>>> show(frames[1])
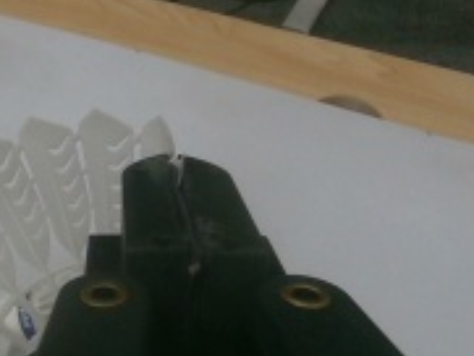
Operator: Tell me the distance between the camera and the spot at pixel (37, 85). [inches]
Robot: 15 inches
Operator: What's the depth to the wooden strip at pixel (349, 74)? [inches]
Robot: 18 inches
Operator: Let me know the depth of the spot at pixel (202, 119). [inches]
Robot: 15 inches
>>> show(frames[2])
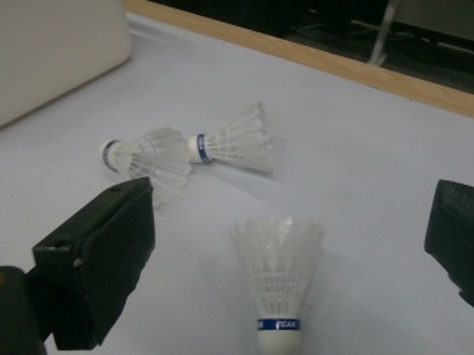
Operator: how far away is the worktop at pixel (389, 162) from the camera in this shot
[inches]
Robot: 12 inches
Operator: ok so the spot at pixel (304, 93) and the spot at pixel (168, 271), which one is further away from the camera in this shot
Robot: the spot at pixel (304, 93)
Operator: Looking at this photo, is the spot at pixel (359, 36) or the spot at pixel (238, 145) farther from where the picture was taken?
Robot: the spot at pixel (359, 36)
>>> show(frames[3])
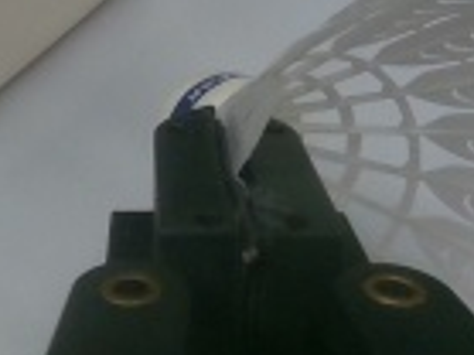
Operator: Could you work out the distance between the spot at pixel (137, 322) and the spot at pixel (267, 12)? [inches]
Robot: 11 inches
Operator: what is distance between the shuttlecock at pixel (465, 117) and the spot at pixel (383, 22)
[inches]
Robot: 1 inch
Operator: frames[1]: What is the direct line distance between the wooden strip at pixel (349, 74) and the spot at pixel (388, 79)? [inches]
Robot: 1 inch
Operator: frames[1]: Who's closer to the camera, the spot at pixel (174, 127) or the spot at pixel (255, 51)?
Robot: the spot at pixel (174, 127)
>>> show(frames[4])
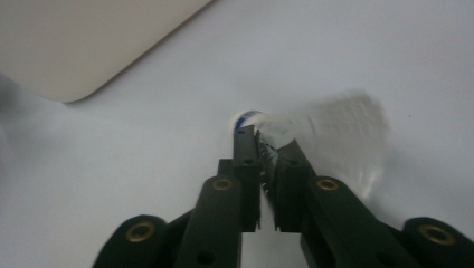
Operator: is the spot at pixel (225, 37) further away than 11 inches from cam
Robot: no
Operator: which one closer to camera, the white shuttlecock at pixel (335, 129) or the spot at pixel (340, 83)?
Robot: the white shuttlecock at pixel (335, 129)
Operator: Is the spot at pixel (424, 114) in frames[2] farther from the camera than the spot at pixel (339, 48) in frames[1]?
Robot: no
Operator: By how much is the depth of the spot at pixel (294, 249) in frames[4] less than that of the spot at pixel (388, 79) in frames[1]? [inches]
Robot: 13 inches
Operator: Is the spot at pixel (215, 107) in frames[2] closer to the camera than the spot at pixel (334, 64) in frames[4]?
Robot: no
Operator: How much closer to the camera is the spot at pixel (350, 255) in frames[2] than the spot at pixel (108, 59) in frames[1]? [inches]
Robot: 6 inches
